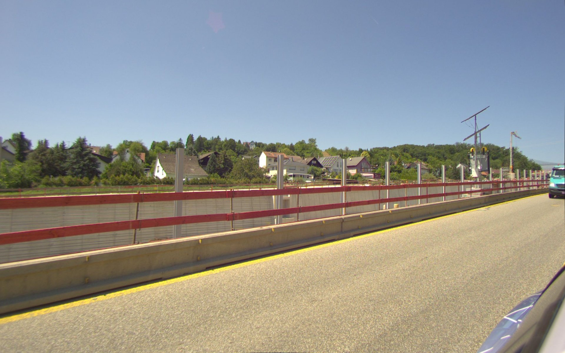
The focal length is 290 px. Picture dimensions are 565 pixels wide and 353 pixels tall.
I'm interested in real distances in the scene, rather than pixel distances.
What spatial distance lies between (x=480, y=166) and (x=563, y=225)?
593 inches

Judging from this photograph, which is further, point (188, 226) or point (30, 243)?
point (188, 226)

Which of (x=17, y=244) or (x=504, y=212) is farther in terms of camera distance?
(x=17, y=244)

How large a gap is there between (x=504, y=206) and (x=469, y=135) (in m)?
8.68

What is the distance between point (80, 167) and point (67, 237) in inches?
1625

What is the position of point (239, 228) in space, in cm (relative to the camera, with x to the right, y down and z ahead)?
(-491, 670, 3673)

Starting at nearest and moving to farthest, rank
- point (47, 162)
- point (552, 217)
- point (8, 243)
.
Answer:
point (552, 217) < point (8, 243) < point (47, 162)

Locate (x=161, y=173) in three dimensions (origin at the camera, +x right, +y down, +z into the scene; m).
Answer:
(-26.76, 0.03, 66.67)

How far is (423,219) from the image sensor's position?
980 cm

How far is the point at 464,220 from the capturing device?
9.81 m

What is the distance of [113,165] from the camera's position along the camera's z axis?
201 ft

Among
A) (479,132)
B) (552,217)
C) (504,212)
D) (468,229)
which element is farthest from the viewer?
(479,132)

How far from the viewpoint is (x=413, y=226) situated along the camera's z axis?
341 inches

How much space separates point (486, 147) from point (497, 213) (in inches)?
500

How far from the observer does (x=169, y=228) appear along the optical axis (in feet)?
103

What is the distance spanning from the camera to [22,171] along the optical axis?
4291 cm

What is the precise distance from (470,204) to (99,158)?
84934 millimetres

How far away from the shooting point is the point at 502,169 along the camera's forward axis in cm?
3993

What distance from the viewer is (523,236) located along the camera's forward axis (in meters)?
7.19

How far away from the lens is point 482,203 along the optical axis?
14266 millimetres

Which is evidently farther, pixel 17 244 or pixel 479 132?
pixel 17 244

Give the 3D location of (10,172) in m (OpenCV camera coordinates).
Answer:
(-35.49, -0.09, 38.66)

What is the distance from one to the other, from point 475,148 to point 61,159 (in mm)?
74037
